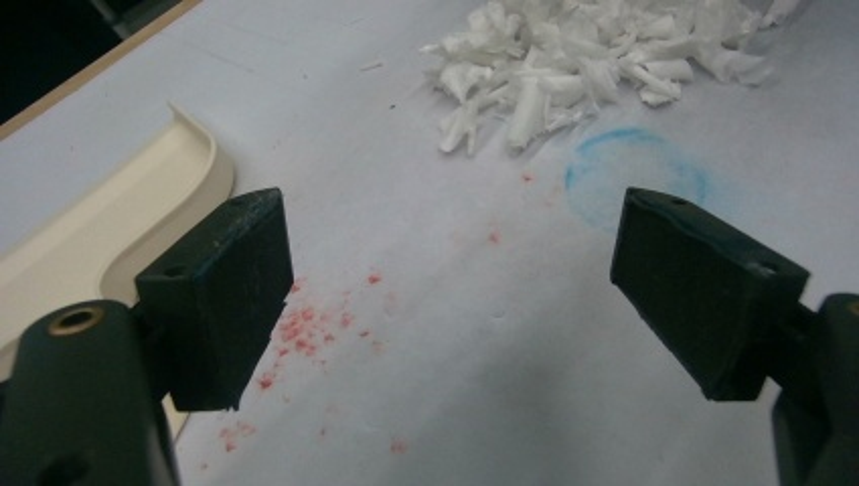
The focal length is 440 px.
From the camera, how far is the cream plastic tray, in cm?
That's 21.6 cm.
